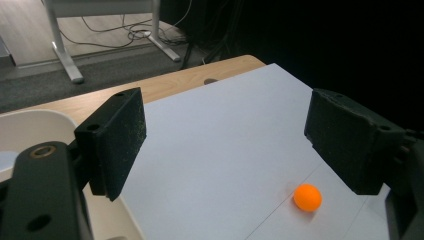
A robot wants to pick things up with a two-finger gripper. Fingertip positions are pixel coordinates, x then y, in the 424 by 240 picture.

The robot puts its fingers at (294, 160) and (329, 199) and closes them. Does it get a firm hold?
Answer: No

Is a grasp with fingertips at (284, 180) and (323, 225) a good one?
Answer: Yes

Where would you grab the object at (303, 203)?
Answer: [[288, 186], [318, 218]]

